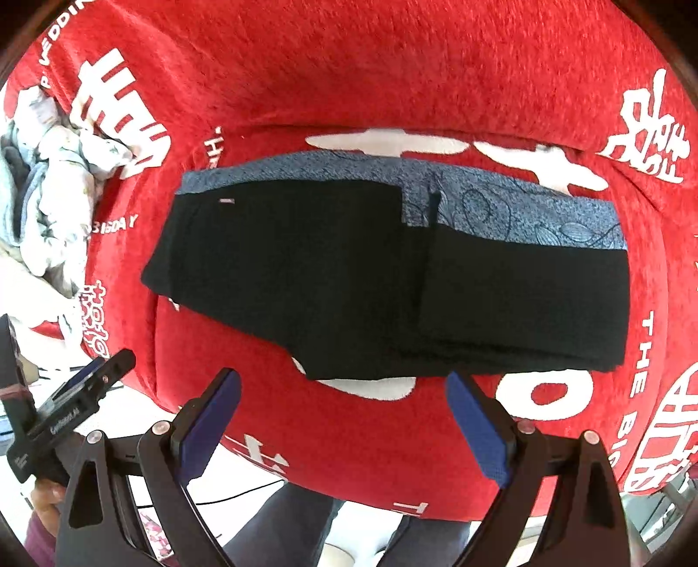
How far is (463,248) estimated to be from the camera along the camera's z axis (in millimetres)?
188

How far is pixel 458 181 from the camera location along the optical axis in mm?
190

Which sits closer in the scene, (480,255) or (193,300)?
(480,255)

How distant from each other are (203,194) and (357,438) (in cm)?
33.7

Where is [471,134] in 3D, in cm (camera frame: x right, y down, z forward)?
(14.0, -17.6, 22.9)

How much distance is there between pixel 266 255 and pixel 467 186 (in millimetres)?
202

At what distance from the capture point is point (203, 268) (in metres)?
0.293

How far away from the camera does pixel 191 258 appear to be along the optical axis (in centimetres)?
30.0

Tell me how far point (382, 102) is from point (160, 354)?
0.456 m

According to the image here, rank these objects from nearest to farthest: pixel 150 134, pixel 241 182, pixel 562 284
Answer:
pixel 562 284 < pixel 241 182 < pixel 150 134

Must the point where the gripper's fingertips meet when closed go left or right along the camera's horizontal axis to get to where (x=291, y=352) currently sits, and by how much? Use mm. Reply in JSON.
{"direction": "left", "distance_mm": 49}

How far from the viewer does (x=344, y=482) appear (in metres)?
0.259

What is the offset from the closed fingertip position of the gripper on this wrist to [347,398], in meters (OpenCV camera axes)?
(0.004, 0.061, 0.117)

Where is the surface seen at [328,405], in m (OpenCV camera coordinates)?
(-0.013, 0.108, 0.252)

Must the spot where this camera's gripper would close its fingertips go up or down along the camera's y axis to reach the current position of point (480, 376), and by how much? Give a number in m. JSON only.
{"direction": "down", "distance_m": 0.034}

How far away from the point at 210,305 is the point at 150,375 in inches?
9.53

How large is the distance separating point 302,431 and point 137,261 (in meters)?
0.393

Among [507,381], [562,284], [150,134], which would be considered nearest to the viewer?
[562,284]

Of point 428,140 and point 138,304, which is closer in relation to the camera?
point 428,140

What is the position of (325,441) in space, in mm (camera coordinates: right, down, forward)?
(-17, 152, 256)

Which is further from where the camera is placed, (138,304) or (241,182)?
(138,304)

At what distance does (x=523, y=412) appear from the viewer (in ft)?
0.649

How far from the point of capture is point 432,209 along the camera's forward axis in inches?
7.92

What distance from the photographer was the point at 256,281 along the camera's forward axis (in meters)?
0.271

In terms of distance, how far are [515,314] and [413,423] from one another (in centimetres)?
13.5

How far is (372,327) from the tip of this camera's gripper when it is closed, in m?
0.097

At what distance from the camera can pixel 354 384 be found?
0.243 m
